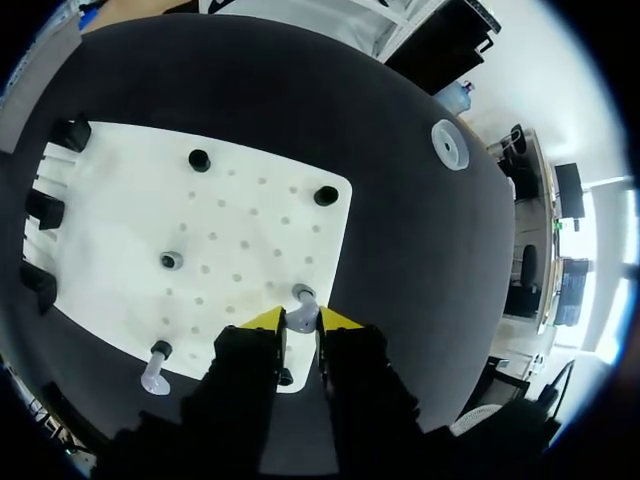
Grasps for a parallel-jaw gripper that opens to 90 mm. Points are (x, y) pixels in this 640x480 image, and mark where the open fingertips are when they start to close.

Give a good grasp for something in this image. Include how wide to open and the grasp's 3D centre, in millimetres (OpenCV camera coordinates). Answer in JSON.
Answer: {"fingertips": [[431, 111], [468, 174]], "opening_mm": 90, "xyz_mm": [173, -109, 194]}

